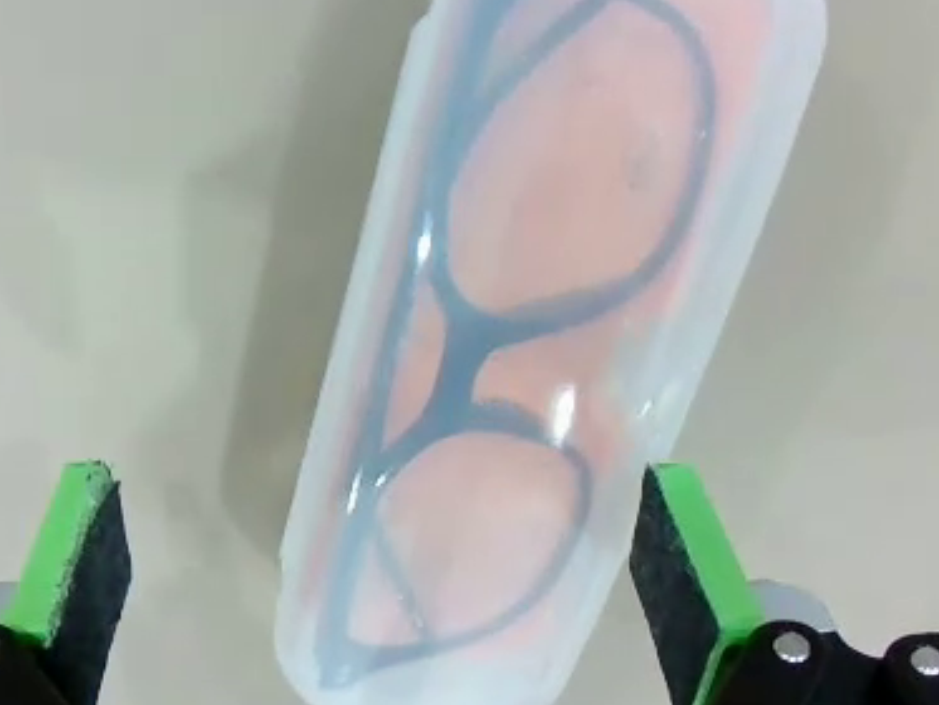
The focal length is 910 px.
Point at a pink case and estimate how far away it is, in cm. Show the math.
Pixel: (560, 290)
Edge pixels: (359, 251), (704, 369)
Span in the image = sqrt((704 - 359)^2 + (369 - 251)^2) = 365 px
Real span ≈ 7.0 cm
Depth = focal length * real span / span in the image = 910 * 7.0 / 365 = 17.5 cm
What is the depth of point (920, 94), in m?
0.161
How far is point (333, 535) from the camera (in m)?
0.173
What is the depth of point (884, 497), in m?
0.192
